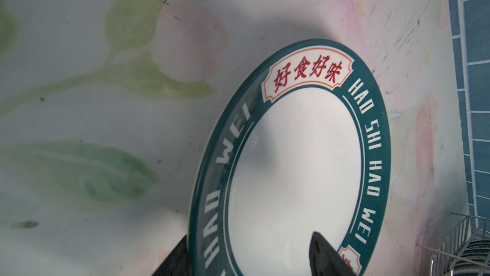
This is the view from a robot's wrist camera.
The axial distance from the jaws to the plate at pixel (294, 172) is 5.6cm.
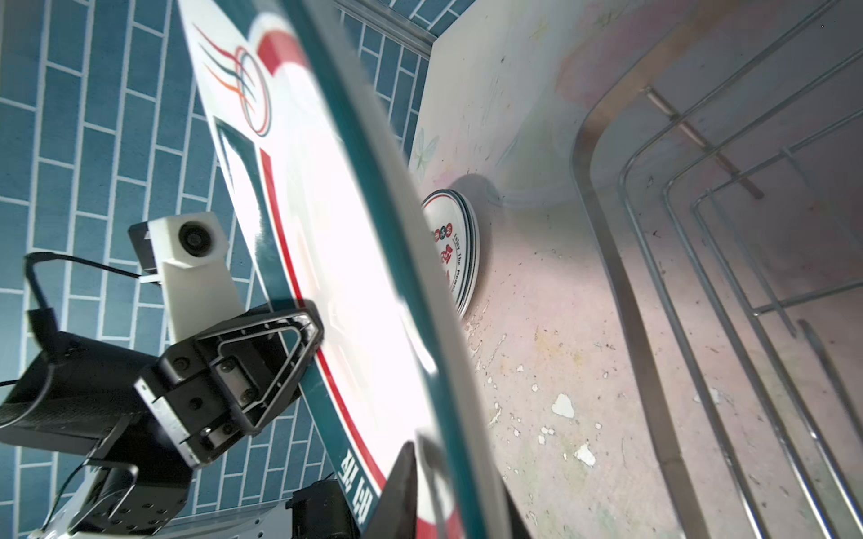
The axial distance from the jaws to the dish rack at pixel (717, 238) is 10.9cm.
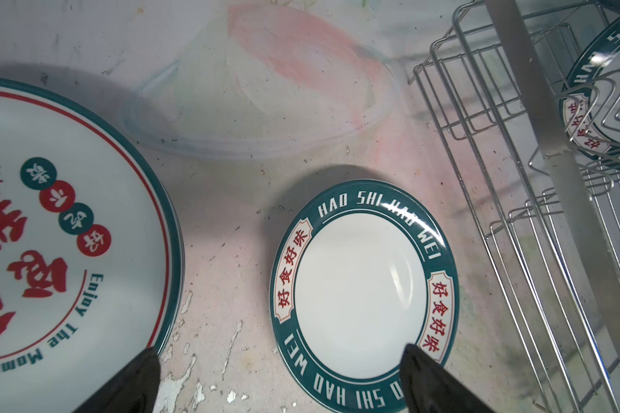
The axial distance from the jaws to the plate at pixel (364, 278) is 12.0cm.
